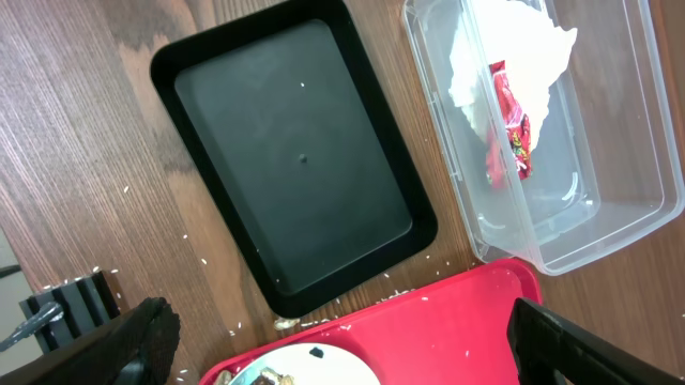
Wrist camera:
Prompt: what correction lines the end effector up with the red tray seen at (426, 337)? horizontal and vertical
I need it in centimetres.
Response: right 9.7 / down 25.4

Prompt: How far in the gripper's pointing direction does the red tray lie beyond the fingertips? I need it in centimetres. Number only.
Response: 21.6

